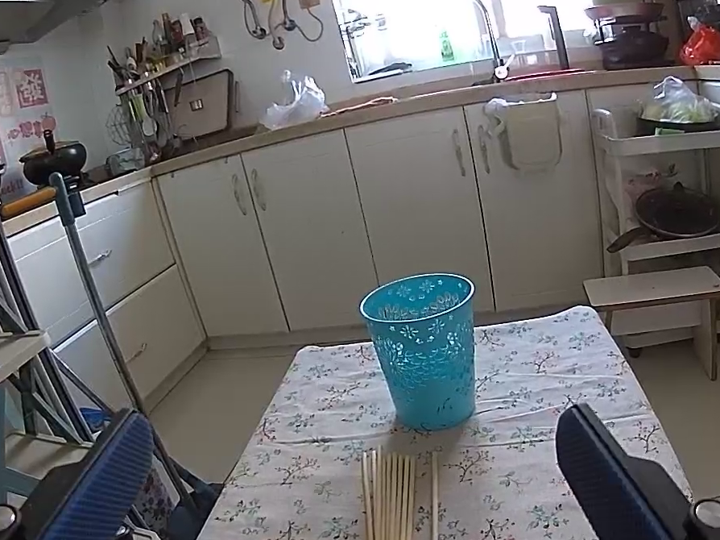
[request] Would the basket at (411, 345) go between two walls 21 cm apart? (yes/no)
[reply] yes
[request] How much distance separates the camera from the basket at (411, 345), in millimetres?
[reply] 533 mm
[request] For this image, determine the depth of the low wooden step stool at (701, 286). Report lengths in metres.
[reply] 1.025 m
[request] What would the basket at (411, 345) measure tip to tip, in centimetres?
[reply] 19.5 cm
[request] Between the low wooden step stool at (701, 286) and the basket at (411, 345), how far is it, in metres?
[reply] 0.950 m
